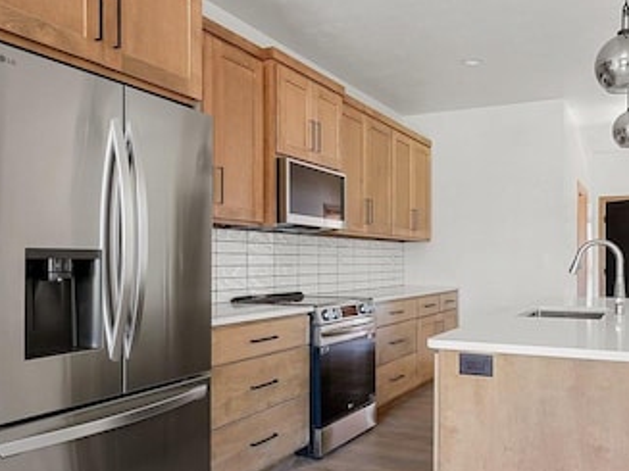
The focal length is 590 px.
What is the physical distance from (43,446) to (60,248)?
562 millimetres

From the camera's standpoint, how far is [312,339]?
323 cm

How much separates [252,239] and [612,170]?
634 centimetres

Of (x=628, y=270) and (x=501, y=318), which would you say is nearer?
(x=501, y=318)

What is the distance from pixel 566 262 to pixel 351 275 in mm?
2035

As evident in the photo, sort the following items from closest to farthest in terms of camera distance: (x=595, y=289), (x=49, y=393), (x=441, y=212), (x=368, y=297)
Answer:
(x=49, y=393)
(x=368, y=297)
(x=441, y=212)
(x=595, y=289)

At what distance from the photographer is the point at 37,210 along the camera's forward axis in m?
1.78

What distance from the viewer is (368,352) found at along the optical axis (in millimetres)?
3775

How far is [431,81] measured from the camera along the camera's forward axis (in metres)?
4.80

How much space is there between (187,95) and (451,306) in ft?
12.0

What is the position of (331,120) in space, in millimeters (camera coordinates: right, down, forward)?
(134, -775, 4004)

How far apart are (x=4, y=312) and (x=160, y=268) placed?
0.53 m

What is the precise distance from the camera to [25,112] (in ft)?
5.79

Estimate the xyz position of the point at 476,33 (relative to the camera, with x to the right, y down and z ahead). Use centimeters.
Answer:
(105, -130, 372)

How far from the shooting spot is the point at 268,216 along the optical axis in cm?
339

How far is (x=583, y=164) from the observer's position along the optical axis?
6.91 metres

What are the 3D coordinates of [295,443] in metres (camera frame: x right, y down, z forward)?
(-0.09, 1.09, 3.11)

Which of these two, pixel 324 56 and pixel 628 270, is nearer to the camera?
pixel 324 56

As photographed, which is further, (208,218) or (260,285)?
(260,285)

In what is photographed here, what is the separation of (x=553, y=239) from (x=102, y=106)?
4.27 m

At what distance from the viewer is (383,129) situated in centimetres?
489

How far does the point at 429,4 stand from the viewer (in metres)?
3.33

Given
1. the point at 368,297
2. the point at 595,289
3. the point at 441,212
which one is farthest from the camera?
the point at 595,289
